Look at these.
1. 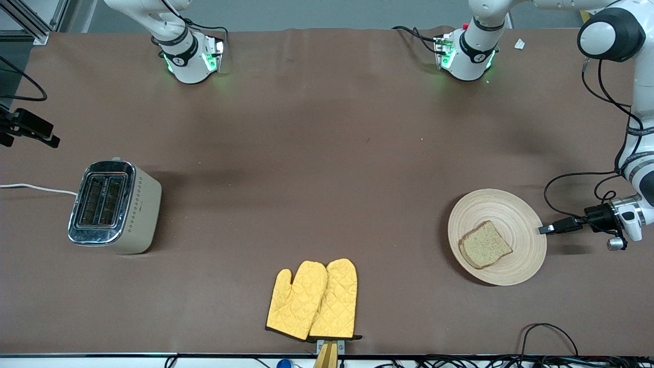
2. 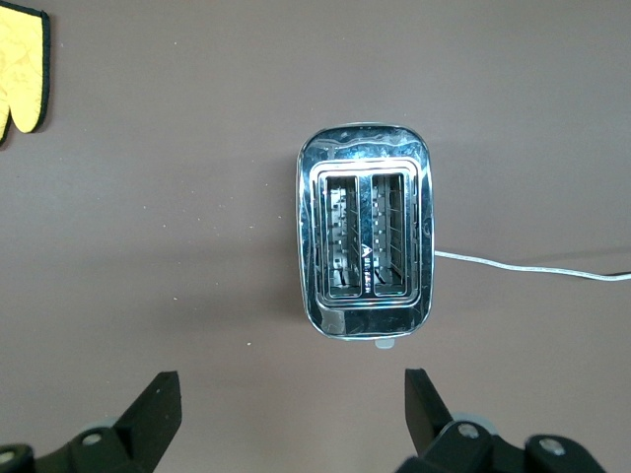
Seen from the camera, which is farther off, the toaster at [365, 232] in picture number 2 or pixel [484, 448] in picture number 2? the toaster at [365, 232] in picture number 2
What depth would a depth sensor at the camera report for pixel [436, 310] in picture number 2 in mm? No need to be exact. 623 mm
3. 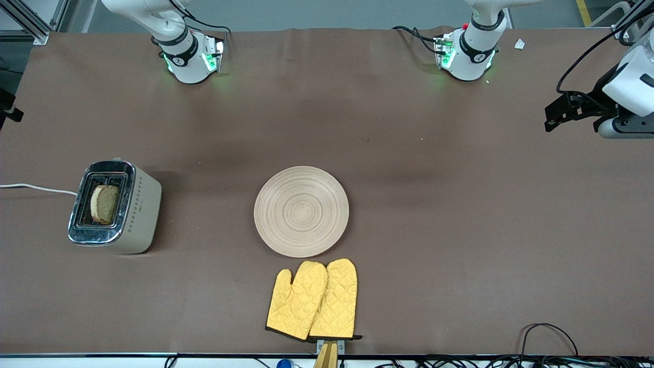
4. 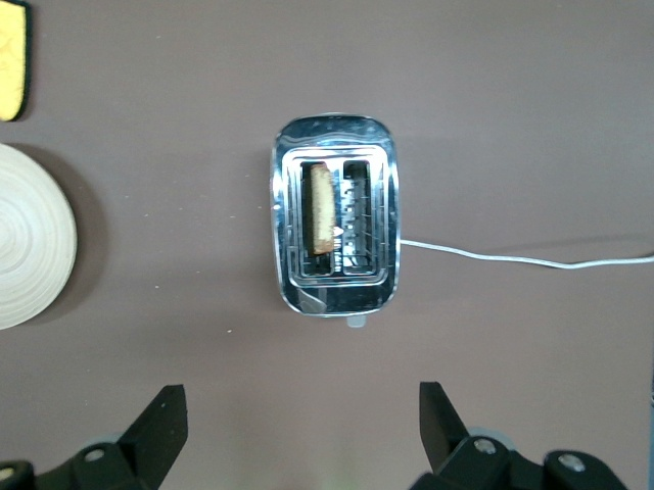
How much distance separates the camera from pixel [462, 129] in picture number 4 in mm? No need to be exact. 650 mm
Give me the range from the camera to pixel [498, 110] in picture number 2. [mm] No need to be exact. 585 mm
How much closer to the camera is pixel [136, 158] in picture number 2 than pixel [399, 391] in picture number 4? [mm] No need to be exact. 92 mm
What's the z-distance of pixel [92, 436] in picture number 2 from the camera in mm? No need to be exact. 103 mm
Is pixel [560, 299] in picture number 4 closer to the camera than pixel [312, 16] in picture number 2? no
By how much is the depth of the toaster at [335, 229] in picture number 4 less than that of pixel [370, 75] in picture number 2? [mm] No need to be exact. 103 mm
